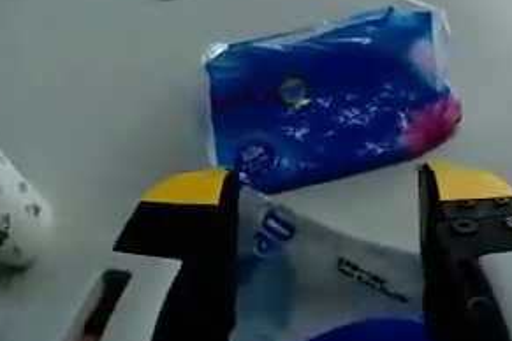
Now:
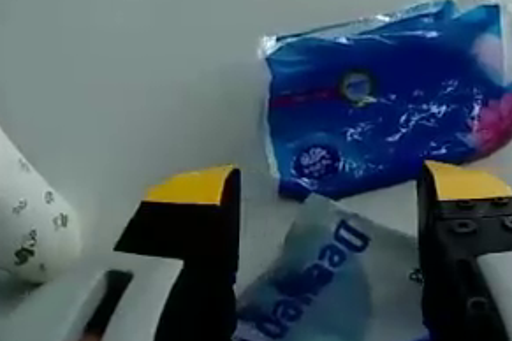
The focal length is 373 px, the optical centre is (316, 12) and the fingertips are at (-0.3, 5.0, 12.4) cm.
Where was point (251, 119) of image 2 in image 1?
[192, 120]
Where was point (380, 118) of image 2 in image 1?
[316, 120]
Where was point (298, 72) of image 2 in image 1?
[234, 78]
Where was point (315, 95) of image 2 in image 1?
[254, 98]
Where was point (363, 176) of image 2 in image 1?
[296, 173]
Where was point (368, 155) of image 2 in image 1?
[301, 154]
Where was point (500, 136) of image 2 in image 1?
[432, 137]
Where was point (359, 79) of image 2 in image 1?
[295, 84]
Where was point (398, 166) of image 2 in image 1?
[332, 164]
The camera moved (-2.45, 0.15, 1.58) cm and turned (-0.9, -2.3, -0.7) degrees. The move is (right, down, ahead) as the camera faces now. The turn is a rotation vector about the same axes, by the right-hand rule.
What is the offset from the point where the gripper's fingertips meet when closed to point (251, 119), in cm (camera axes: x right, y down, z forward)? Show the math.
In image 1: (192, 120)
Lens distortion: too large to triangulate
Depth by eye ≈ 19.1 cm
Right of the camera ≈ -3.5 cm
Down from the camera ≈ 5.7 cm
From the fingertips = (right, down, depth) - fingertips = (-3.5, 5.7, 19.1) - (-0.3, 5.0, 12.4) = (-3.2, 0.7, 6.7) cm
If I closed now, would that point be between the fingertips? no
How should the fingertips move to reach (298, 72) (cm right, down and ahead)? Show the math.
In image 1: (234, 78)
Lens distortion: small
Corrected for the turn = (234, 78) rotated by (0.9, 2.3, 0.7) degrees = (249, 71)
Disparity in x = 249 - 298 = -49 px
Pixels from centre = 249 - 316 = -67 px
Depth = (focal length · move right - pixels from centre · move ahead) / disparity = (373 · (-2.45) - (-67) · 1.58) / (-49) = (-913.85 - (-105.86)) / (-49) = -807.99 / (-49) = 16.5 cm
Right of the camera = (x - centre x) · depth / focal length = (298 - 316) · 16.5 / 373 = -0.8 cm
Down from the camera = (y - centre y) · depth / focal length = (72 - 12) · 16.5 / 373 = 2.7 cm
From the fingertips = (right, down, depth) - fingertips = (-0.8, 2.7, 16.5) - (-0.3, 5.0, 12.4) = (-0.5, -2.3, 4.1) cm
If I closed now, would that point be between the fingertips? no
